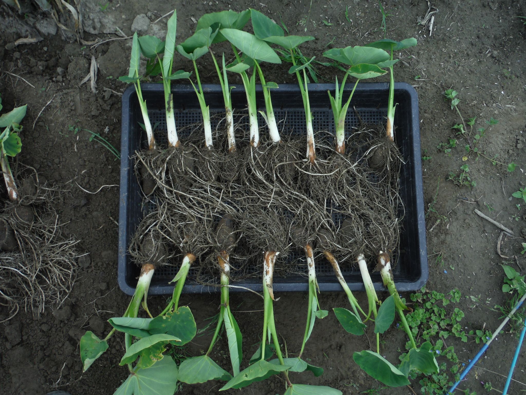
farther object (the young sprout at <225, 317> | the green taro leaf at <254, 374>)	young sprout
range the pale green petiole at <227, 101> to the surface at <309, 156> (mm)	201
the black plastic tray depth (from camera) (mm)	1041
